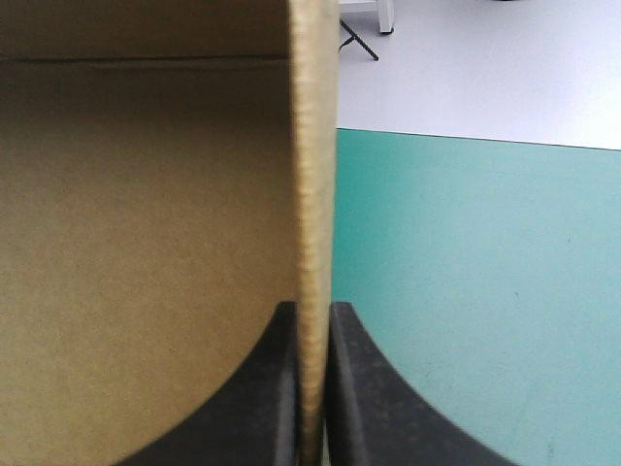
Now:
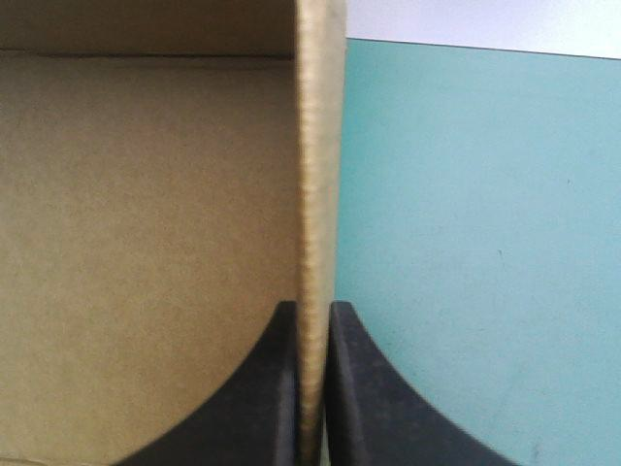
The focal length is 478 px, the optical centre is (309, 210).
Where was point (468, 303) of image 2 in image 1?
[493, 333]
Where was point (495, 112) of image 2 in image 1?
[510, 187]
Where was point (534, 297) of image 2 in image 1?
[547, 329]
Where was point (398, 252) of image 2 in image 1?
[435, 294]
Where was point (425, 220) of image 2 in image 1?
[456, 269]
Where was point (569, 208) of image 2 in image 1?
[573, 260]
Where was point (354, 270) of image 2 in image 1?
[399, 308]
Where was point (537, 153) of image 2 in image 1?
[545, 219]
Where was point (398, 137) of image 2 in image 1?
[432, 206]
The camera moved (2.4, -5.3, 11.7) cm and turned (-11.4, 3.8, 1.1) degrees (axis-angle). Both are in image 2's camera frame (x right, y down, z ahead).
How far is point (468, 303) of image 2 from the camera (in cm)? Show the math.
Match in image 1: (493, 333)
Lens distortion: small
Without the rotation = (493, 333) rotated by (11.4, -3.8, -1.1) degrees = (454, 231)
Disparity in y = 231 - 303 = -72 px
Pixels from centre = 231 - 210 = 21 px
Depth = (focal length · move down - pixels from centre · move ahead) / disparity = (478 · (-5.3) - 21 · 11.7) / (-72) = (-2533.4 - 245.7) / (-72) = -2779.1 / (-72) = 38.6 cm
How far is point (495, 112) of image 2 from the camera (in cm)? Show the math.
Match in image 1: (510, 187)
Lens distortion: small
Without the rotation = (510, 187) rotated by (11.4, -3.8, -1.1) degrees = (478, 88)
Disparity in y = 88 - 112 = -24 px
Pixels from centre = 88 - 210 = -122 px
Depth = (focal length · move down - pixels from centre · move ahead) / disparity = (478 · (-5.3) - (-122) · 11.7) / (-24) = (-2533.4 - (-1427.4)) / (-24) = -1106 / (-24) = 46.1 cm
